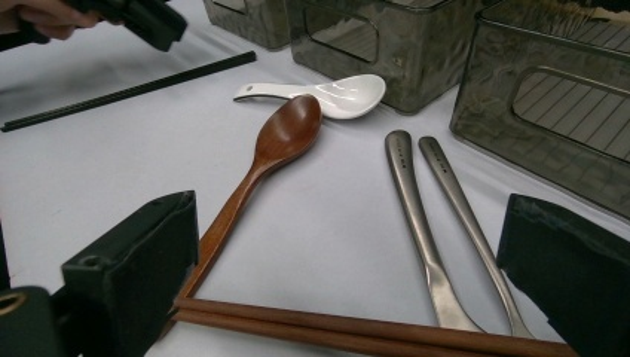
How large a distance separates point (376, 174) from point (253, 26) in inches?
9.31

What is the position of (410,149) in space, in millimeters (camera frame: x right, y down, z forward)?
(63, -20, 211)

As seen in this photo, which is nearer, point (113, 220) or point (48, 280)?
point (48, 280)

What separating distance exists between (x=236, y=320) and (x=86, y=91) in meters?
0.317

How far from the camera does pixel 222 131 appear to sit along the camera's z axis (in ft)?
0.835

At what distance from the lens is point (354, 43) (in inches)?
9.53

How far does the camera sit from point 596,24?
30.8 cm

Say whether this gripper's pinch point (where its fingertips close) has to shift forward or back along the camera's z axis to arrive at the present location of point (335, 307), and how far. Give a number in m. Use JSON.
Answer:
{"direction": "forward", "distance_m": 0.037}

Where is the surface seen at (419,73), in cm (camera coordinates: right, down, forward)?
(7.2, -7.2, 21.8)

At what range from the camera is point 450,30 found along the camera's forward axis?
8.43 inches

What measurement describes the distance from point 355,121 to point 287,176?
0.071 m

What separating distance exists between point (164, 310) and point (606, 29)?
421 mm

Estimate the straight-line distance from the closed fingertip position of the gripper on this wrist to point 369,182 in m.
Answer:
0.091

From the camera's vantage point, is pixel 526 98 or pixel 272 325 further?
pixel 526 98

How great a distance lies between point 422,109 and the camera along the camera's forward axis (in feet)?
0.801

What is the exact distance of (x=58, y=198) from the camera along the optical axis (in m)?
0.224

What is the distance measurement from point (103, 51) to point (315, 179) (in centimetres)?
36.6

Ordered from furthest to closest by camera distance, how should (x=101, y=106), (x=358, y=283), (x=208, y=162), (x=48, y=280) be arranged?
(x=101, y=106), (x=208, y=162), (x=48, y=280), (x=358, y=283)

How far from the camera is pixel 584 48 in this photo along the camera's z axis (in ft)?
0.456

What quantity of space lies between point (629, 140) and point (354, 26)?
191mm

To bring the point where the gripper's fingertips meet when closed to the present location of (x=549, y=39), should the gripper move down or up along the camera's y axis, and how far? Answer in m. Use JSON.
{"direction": "up", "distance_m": 0.073}

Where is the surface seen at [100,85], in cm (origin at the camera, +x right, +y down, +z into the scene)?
(-22.4, -9.9, 33.6)

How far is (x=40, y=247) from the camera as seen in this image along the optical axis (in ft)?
0.640

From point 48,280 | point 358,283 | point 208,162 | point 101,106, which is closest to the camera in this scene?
point 358,283

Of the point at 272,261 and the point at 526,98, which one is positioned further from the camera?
the point at 526,98

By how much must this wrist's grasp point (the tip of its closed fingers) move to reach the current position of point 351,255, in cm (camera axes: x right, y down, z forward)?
(1.0, 3.1, 5.5)

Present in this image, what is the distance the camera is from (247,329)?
0.137 m
